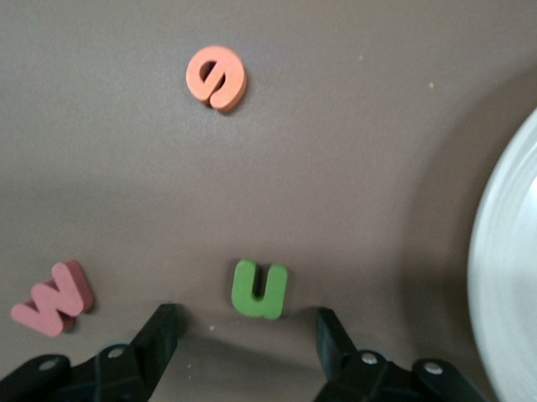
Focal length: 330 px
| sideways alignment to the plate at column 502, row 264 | Right 10.2 centimetres. |
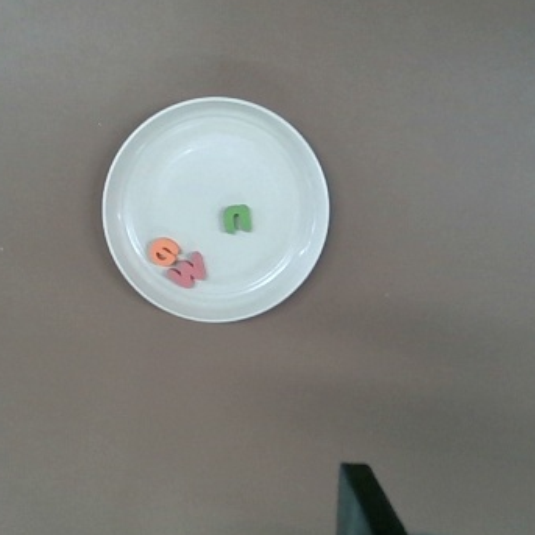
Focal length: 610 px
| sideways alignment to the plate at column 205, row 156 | Right 1.3 centimetres. |
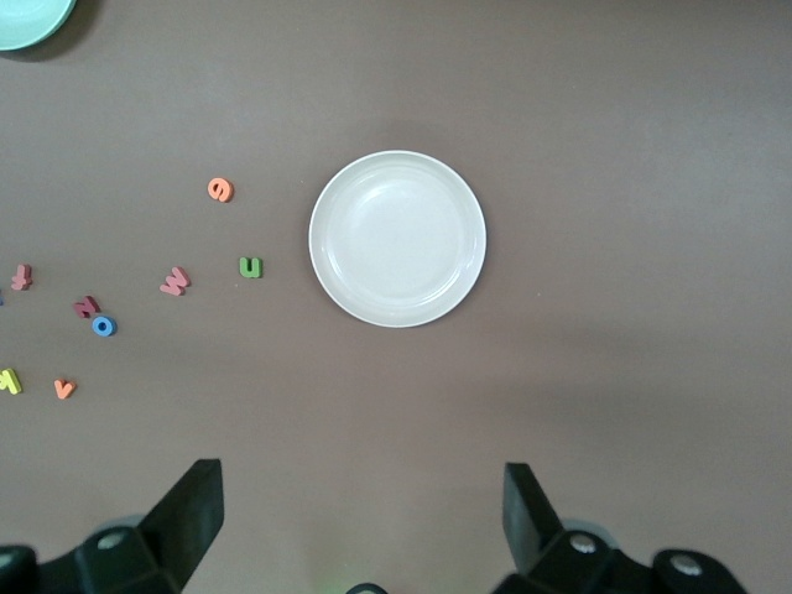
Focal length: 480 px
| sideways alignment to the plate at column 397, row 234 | Right 1.3 centimetres. |
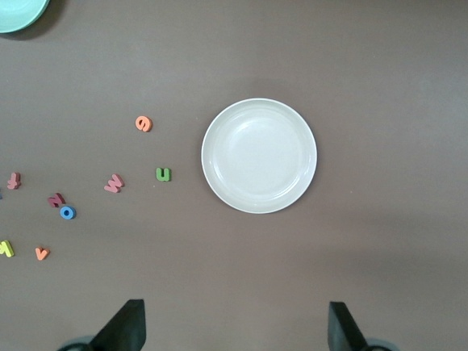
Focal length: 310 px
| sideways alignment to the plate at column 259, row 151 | Right 1.3 centimetres. |
